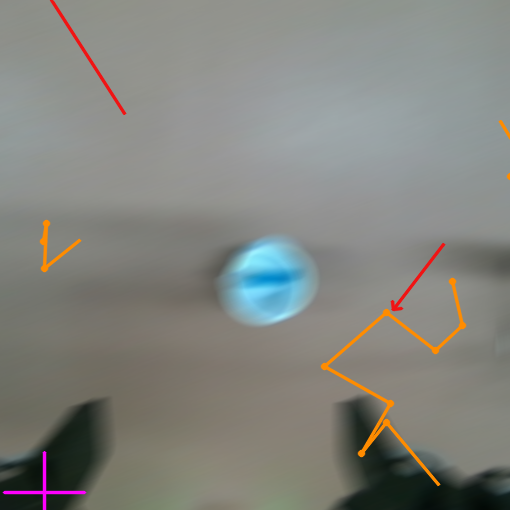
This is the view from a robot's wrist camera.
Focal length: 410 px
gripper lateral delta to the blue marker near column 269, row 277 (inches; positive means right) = +1.6
